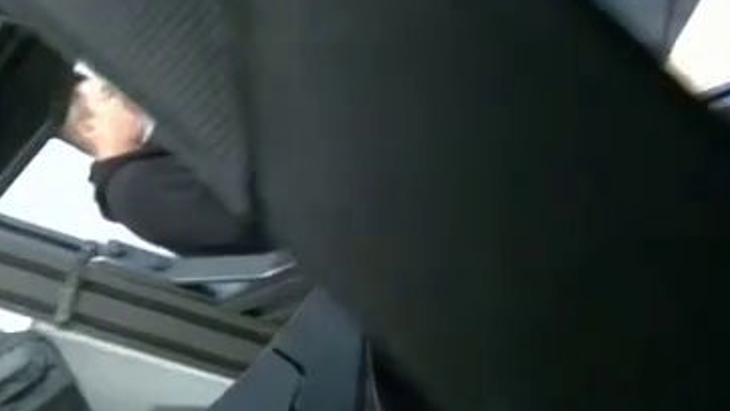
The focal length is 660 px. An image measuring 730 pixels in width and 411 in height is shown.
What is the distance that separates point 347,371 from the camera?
6.9 cm

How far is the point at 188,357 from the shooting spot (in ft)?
0.96

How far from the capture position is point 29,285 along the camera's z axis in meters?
0.28

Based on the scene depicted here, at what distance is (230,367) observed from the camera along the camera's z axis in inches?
11.65

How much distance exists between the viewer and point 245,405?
0.06 metres
